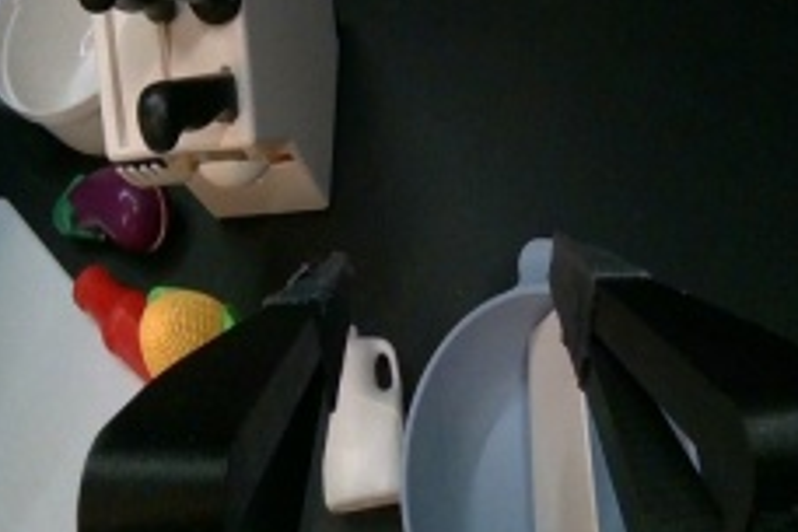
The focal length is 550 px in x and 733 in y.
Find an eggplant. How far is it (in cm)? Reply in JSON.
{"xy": [120, 204], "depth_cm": 36.6}
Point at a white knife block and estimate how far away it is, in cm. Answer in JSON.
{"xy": [225, 57], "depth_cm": 25.9}
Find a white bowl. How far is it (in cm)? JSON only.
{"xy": [57, 8], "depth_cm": 45.0}
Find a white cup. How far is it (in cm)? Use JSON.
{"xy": [362, 428], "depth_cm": 29.2}
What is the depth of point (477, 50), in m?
0.388
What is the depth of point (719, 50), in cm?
35.1
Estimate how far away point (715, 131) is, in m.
0.334
